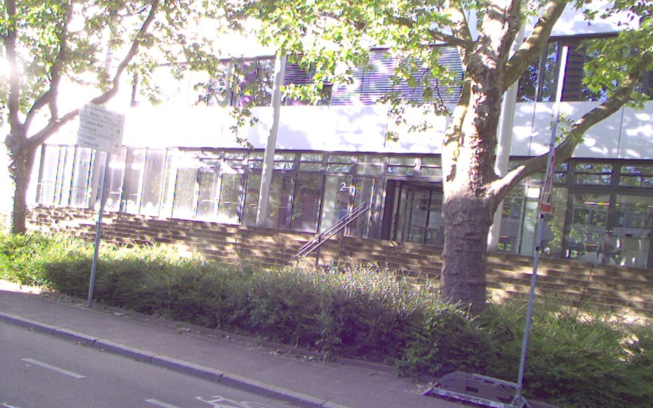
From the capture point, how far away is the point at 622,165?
19.6 metres

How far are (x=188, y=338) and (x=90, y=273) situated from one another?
349 cm

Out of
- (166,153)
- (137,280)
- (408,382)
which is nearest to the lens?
(408,382)

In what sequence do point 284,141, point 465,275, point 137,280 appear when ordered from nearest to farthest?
1. point 465,275
2. point 137,280
3. point 284,141

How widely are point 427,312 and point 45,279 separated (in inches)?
302

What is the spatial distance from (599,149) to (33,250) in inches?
644

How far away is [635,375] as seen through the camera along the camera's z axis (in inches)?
309

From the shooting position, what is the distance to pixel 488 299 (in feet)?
29.3

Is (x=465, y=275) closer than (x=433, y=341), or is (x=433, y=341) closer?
(x=433, y=341)

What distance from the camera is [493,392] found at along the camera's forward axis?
7.18 metres

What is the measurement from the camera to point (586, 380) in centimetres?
741

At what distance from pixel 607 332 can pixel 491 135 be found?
119 inches

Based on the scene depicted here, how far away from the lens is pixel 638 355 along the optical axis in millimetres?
8102

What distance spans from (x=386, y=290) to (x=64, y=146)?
26730mm

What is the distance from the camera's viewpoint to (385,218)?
23.0 meters

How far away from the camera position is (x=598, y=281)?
14923 millimetres

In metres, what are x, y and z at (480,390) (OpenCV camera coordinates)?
(1.79, 2.10, 7.26)

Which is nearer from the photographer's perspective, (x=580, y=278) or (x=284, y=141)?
(x=580, y=278)

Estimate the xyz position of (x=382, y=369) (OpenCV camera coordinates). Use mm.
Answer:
(757, 2180, 8369)

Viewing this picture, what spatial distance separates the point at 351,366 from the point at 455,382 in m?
1.71

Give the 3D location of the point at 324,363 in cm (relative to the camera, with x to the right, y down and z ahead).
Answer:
(-3, 218, 859)

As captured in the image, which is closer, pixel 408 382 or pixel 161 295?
pixel 408 382

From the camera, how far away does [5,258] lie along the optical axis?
12.4 m
